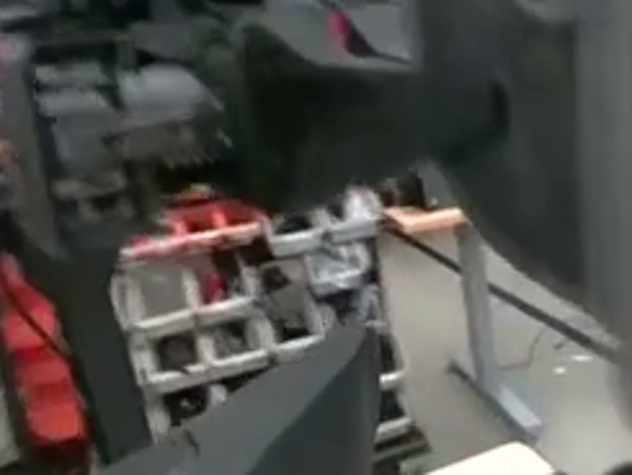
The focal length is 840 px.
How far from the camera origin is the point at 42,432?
2.854 metres

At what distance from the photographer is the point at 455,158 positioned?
0.239 metres

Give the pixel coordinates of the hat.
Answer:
[594, 55]

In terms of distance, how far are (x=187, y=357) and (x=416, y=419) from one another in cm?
89.0

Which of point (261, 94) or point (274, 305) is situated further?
point (274, 305)

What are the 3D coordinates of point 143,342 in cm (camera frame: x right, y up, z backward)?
(-47.2, -29.7, -252.4)

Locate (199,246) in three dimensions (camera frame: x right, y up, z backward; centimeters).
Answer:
(-32.3, -2.5, -256.5)

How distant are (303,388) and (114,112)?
182 mm

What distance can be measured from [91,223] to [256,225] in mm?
2277

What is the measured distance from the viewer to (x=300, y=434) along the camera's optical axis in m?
0.078

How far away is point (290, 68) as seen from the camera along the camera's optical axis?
0.825 feet

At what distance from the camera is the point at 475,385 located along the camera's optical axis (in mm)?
3117

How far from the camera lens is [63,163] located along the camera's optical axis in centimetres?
25.0

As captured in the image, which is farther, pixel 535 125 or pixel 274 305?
pixel 274 305

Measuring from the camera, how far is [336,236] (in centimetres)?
249.2

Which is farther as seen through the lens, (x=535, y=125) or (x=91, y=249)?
(x=91, y=249)

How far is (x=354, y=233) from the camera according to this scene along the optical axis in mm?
2512

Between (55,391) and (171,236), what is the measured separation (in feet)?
2.437
